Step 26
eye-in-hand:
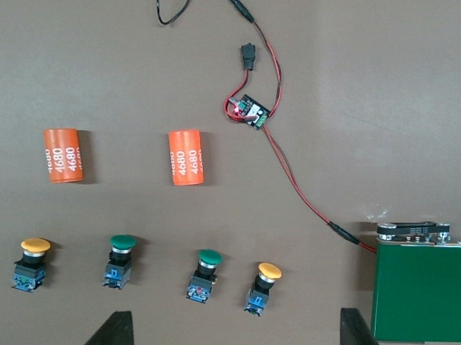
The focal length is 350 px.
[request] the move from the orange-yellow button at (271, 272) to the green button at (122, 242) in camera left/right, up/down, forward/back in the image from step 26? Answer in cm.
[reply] 23.1 centimetres to the left / 4.8 centimetres up / 0.7 centimetres back.
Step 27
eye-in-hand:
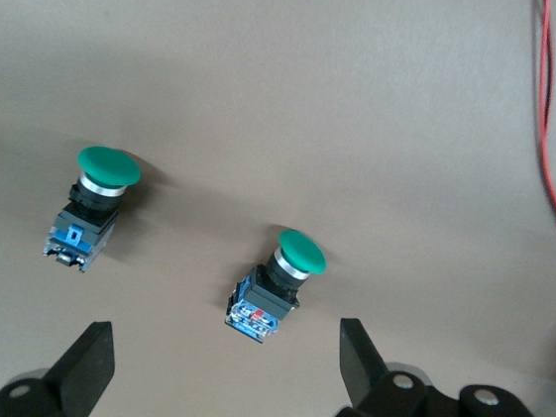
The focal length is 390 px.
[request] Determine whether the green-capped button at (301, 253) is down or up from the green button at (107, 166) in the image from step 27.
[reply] Down.
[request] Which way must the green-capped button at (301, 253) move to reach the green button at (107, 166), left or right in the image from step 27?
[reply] Left.
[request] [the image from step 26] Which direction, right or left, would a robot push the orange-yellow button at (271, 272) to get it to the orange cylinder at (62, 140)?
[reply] Left.
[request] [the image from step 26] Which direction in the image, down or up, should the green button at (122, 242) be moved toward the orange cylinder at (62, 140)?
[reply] Up.
